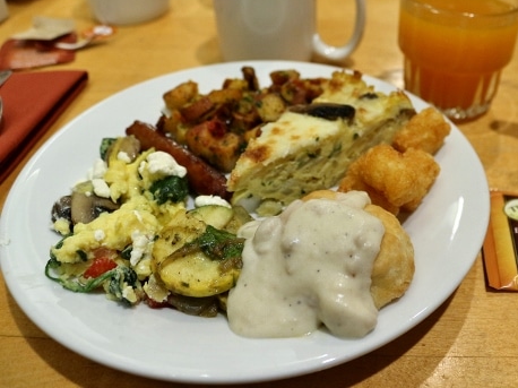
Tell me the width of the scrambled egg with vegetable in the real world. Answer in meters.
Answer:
Maybe 0.088m.
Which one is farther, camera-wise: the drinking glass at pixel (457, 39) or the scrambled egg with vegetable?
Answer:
The drinking glass is the more distant one.
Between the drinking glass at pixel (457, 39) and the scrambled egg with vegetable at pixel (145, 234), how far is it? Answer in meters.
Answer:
Roughly 0.221m.
